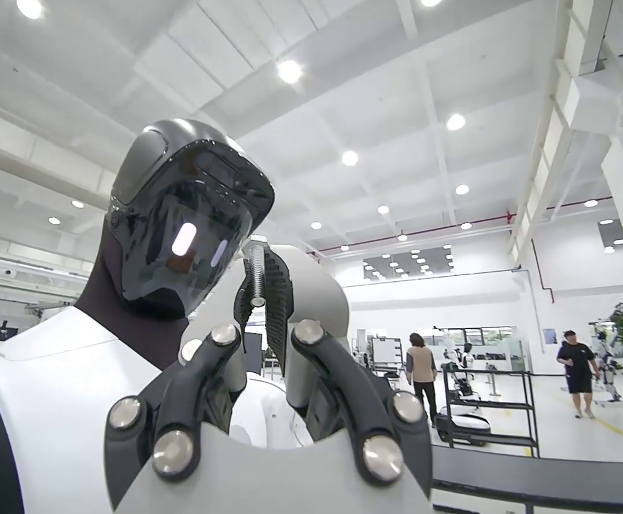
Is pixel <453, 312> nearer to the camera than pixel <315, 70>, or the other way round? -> pixel <315, 70>
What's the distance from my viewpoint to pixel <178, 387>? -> 0.2 ft
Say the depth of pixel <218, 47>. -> 10.3 ft
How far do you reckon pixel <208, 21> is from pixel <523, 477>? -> 13.7 ft
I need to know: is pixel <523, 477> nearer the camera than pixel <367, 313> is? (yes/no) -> yes
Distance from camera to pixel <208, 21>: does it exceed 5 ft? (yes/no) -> yes
